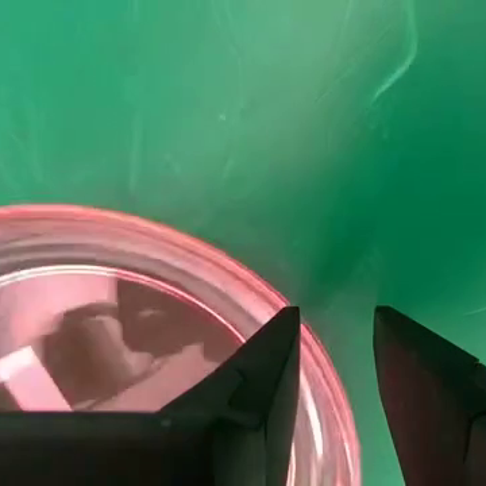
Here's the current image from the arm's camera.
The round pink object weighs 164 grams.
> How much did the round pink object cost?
I can't tell its price from the photo.
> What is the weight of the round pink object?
164 grams
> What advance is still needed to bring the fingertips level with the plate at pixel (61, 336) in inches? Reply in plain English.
Something like 0.8 inches.
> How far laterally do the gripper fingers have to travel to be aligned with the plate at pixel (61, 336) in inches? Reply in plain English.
Roughly 3.2 inches to the left for the plate at pixel (61, 336).
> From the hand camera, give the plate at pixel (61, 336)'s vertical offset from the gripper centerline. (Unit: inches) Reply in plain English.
Looks like 0.6 inches down.
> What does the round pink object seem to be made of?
It looks like shiny plastic or glass.
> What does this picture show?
A close-up from a gripper with dark, pointed fingers shows part of a shiny, round, pinkish object with a rim on a green surface.
